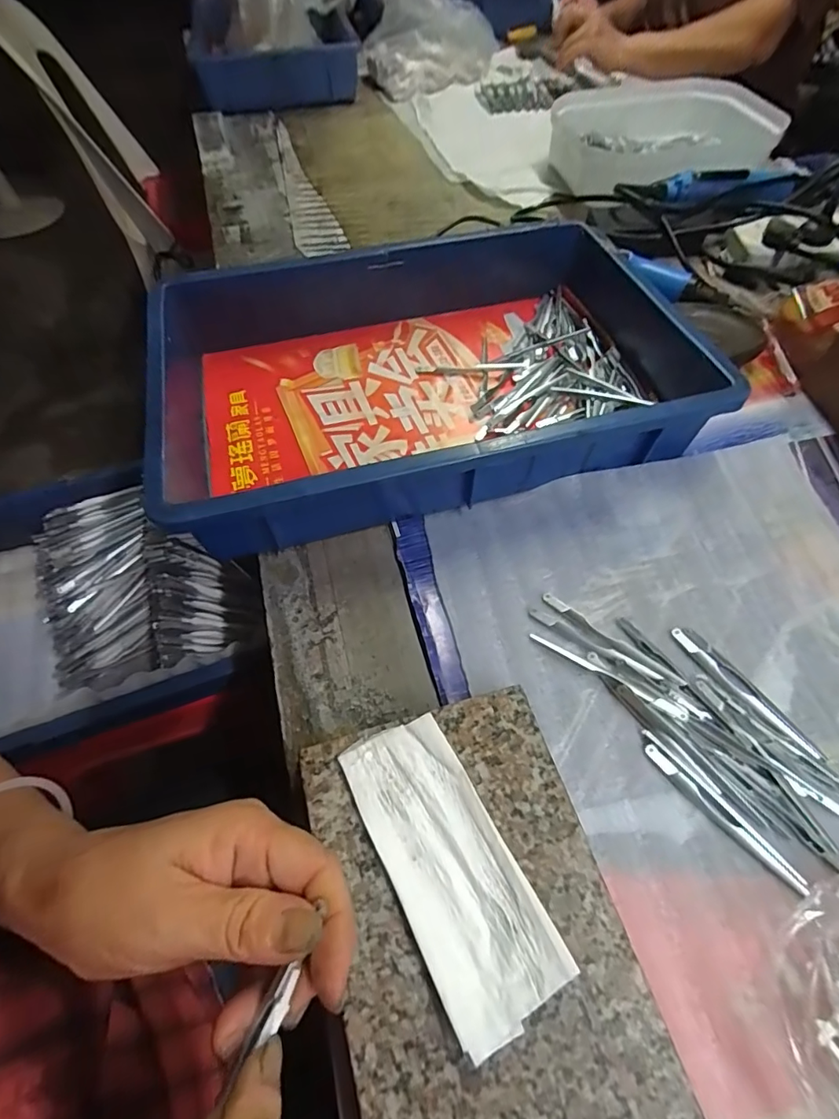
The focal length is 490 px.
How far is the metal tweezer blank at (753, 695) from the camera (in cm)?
31.8
